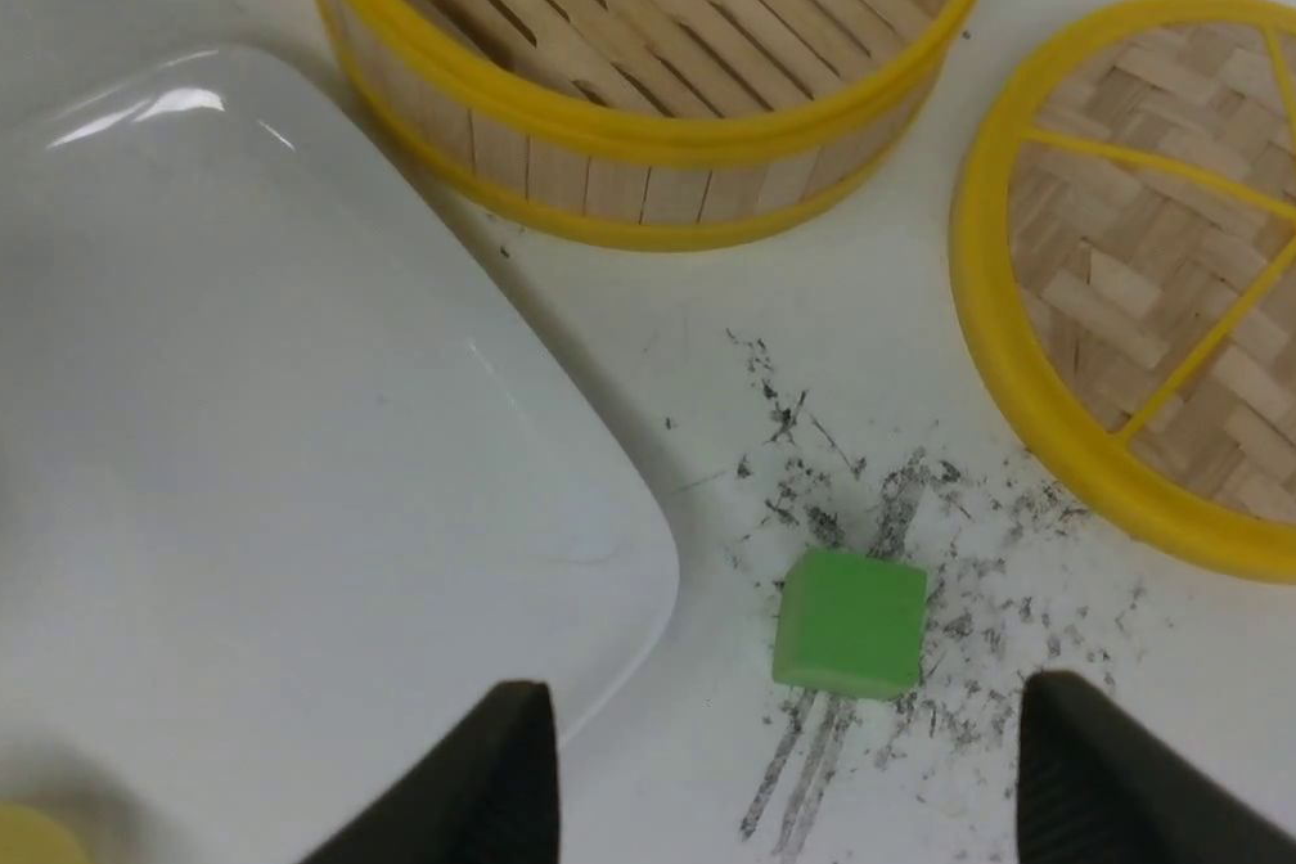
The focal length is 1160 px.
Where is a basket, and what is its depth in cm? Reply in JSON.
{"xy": [657, 115], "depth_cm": 36.3}
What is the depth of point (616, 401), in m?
0.374
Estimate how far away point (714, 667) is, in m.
0.351
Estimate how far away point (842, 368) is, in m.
0.392
